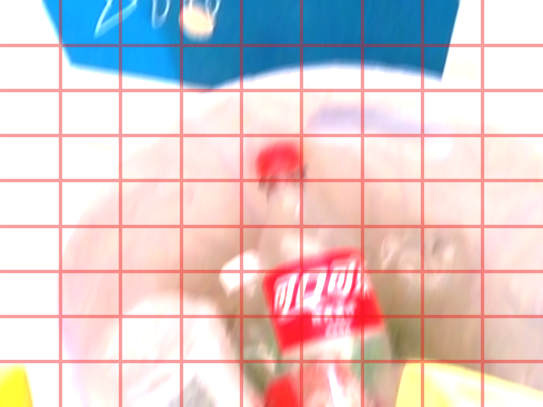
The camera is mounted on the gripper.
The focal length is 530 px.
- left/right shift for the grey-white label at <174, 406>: left by 1.7 centimeters
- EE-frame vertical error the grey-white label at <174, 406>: down by 11.3 centimeters
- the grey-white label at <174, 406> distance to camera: 23.3 centimeters
